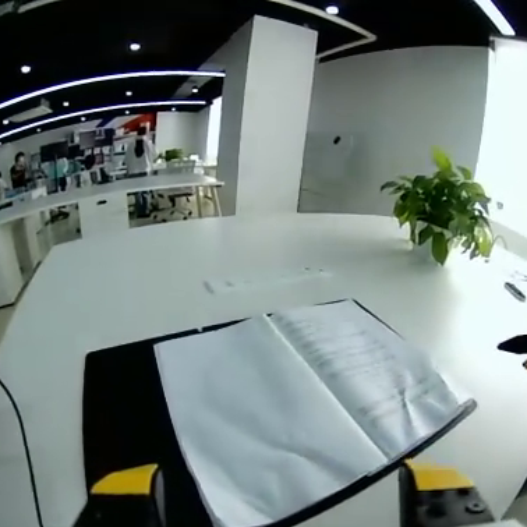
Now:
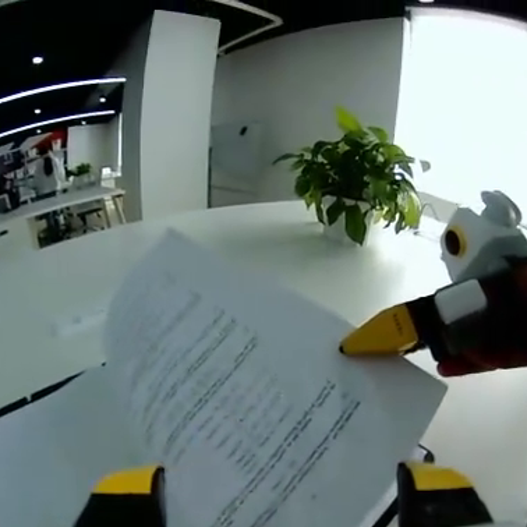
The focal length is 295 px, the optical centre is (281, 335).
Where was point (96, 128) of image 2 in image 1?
[185, 116]
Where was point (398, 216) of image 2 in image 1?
[473, 245]
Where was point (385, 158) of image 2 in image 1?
[468, 195]
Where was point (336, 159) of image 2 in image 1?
[429, 191]
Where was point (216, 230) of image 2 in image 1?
[325, 235]
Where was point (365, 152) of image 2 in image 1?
[453, 189]
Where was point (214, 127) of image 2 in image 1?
[309, 134]
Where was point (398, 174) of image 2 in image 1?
[477, 210]
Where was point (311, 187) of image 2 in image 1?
[407, 212]
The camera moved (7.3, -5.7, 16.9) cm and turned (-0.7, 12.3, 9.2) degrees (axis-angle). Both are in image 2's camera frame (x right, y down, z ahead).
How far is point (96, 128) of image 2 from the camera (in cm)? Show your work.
In image 1: (185, 116)
Lens distortion: too large to triangulate
Depth by eye ~ 414.8 cm
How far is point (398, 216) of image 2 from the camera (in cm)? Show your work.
In image 1: (473, 245)
Lens distortion: too large to triangulate
Depth by eye ~ 75.2 cm
